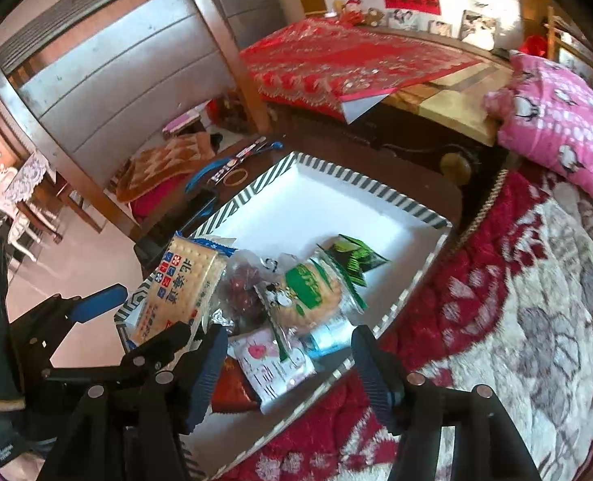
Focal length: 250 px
How far apart are point (381, 344) and point (379, 240) in real space, point to point in centimeters? Just the number.
Answer: 11
How much more remote from the camera is point (381, 344) than point (212, 360) in centimeters? Just the number.
Answer: 13
Please determine how far apart point (198, 298) and point (212, 360) are. [centimeters] Just the number.
Answer: 10
When you look at this photo, can you tell me which of the two, point (198, 298) or point (142, 229), is positioned farther away from the camera that took it?
Answer: point (142, 229)
How far is it from point (346, 439) over to point (142, 229) in centimeters? Just the number.
Answer: 44
How far from the camera would you say point (346, 439) is in centimeters? Just the number.
Answer: 17
